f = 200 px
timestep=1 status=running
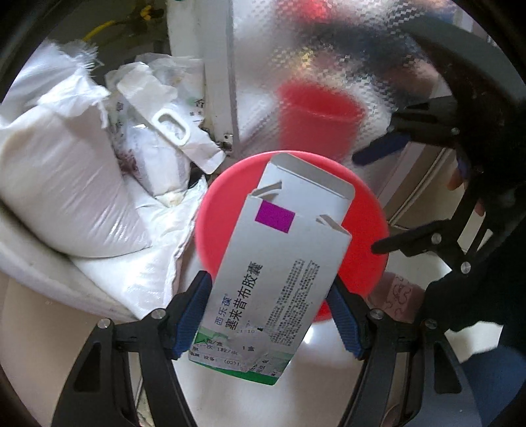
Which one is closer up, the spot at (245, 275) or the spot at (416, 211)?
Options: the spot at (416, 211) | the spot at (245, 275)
the spot at (245, 275)
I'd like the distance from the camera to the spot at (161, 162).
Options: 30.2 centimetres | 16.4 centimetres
30.2 centimetres
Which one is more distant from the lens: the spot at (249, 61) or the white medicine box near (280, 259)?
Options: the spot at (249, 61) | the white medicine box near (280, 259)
the spot at (249, 61)
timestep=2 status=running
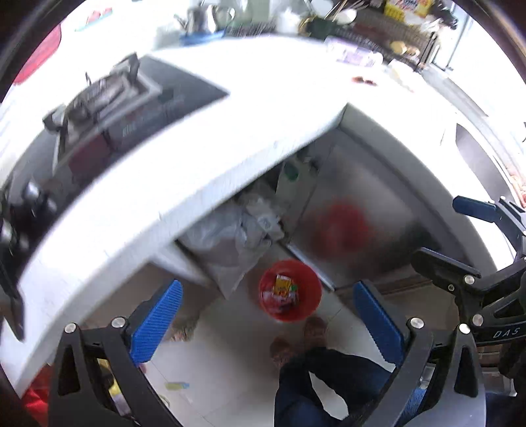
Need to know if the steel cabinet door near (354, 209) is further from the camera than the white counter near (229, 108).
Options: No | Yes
Yes
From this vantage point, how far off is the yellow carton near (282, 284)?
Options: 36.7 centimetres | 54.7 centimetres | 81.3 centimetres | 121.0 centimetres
81.3 centimetres
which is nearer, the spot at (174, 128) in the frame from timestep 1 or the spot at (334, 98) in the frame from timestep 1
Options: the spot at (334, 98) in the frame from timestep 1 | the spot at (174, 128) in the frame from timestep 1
the spot at (334, 98) in the frame from timestep 1
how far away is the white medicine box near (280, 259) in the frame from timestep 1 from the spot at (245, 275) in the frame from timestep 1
1.7 centimetres.
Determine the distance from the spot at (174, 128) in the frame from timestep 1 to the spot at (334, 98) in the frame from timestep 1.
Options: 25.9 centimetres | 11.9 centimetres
25.9 centimetres
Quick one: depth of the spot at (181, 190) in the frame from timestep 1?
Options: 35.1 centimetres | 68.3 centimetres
35.1 centimetres
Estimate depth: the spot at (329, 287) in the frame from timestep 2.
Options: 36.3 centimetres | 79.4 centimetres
79.4 centimetres
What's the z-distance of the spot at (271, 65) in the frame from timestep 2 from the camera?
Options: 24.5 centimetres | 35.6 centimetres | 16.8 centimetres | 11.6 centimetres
24.5 centimetres
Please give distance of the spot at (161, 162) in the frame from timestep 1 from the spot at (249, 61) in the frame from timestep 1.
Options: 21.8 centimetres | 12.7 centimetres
21.8 centimetres
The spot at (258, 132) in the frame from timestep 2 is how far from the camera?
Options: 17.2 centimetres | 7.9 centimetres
17.2 centimetres
